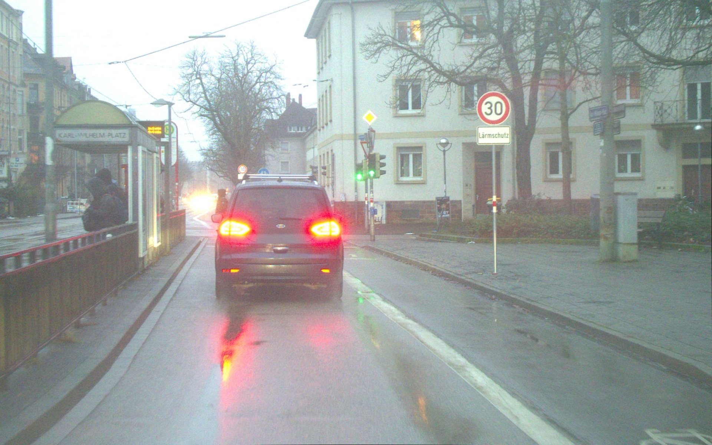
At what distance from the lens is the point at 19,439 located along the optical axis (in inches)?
299

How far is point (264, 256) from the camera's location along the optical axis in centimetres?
1719

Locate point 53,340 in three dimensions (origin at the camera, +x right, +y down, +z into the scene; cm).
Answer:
(-261, 105, 1102)

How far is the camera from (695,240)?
27221mm

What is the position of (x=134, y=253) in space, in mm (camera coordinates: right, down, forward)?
(-3242, 519, 18773)

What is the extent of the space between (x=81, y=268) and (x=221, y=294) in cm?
517

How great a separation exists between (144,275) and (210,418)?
1199 cm

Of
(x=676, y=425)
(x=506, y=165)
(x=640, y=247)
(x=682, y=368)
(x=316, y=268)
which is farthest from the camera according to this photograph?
(x=506, y=165)

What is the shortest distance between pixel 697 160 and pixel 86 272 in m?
41.6

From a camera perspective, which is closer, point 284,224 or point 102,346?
point 102,346

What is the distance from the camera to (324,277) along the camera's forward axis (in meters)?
17.2

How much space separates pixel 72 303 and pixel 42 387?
303 centimetres

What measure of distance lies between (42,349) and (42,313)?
29 centimetres

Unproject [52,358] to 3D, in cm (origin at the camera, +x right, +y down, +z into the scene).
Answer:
(-254, 118, 1073)

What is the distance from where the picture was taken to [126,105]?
21.2m

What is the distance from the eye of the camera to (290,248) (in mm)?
17168

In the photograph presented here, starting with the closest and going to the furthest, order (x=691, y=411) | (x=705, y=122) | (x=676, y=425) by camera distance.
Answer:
(x=676, y=425) < (x=691, y=411) < (x=705, y=122)

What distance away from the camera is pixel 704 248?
1031 inches

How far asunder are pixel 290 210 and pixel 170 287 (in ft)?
10.1

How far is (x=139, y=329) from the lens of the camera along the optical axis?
1354 centimetres

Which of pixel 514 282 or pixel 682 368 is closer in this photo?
pixel 682 368

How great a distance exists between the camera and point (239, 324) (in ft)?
56.5

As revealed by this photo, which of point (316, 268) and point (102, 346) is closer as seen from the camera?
point (102, 346)
